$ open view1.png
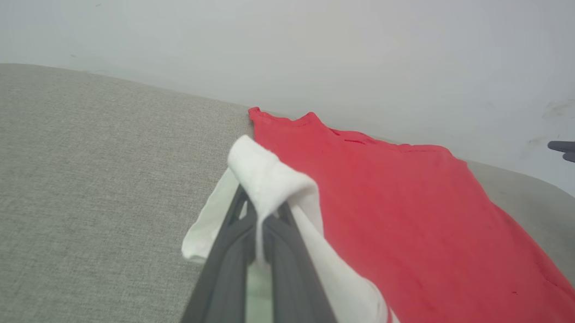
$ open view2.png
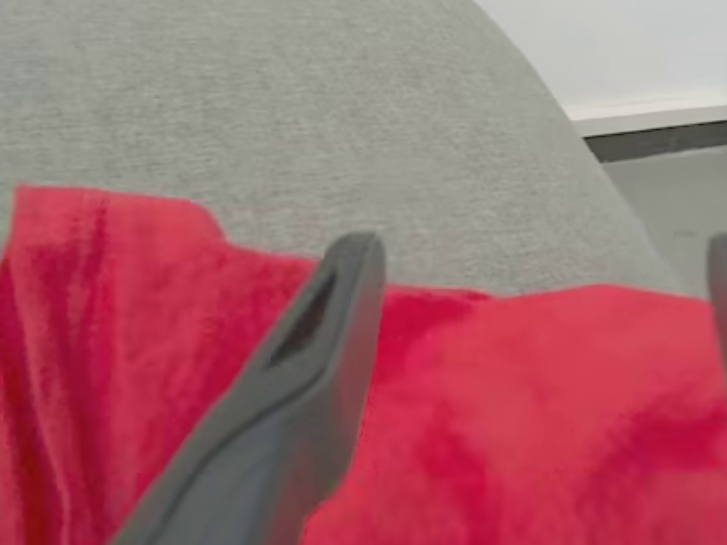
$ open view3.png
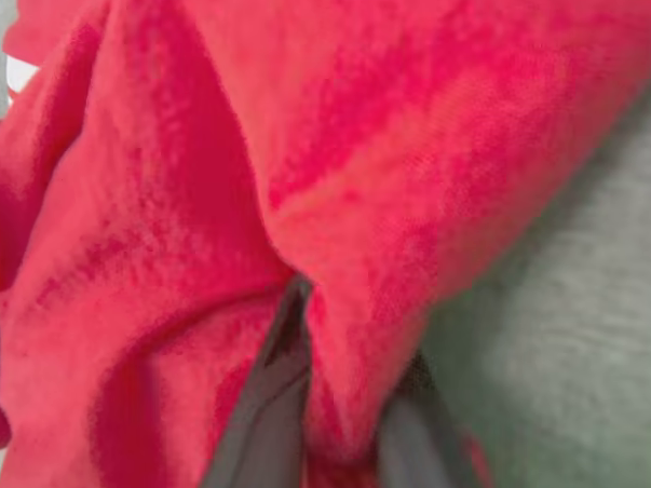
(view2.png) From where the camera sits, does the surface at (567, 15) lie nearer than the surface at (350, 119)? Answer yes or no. no
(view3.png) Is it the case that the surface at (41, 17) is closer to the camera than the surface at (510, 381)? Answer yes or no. no
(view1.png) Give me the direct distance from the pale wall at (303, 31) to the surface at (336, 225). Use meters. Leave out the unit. 0.413
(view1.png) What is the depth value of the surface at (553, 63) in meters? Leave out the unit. 0.590
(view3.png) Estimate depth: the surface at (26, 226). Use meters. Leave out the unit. 0.122
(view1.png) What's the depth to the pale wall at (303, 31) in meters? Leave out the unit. 0.520
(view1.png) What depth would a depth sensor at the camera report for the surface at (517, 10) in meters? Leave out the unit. 0.523
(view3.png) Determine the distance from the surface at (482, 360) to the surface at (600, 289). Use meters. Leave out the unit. 0.021
